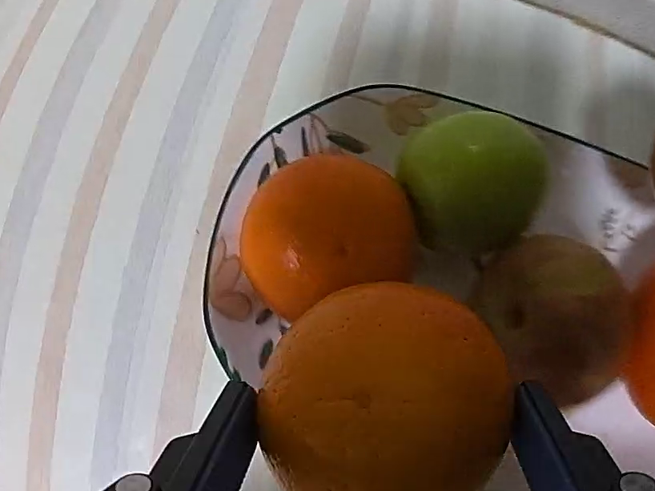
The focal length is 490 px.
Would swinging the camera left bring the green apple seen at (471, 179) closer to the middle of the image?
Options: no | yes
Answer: no
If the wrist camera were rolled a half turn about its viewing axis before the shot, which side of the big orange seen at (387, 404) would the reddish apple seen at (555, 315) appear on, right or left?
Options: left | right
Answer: left
